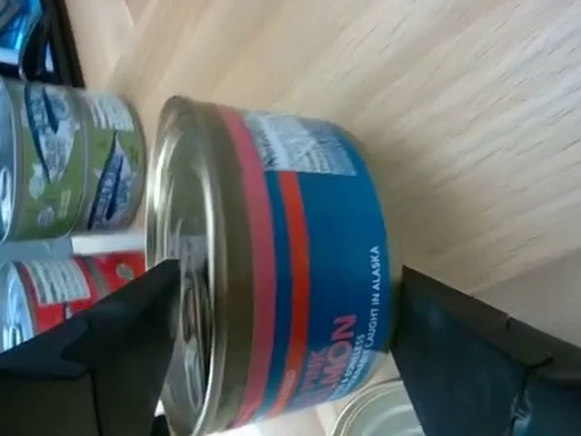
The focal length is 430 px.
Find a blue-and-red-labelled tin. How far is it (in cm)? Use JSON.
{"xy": [280, 264], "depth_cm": 8.3}
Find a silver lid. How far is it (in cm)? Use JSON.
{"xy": [182, 246], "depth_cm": 10.8}
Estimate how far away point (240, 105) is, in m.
0.175
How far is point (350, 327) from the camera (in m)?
0.089
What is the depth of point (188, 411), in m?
0.096
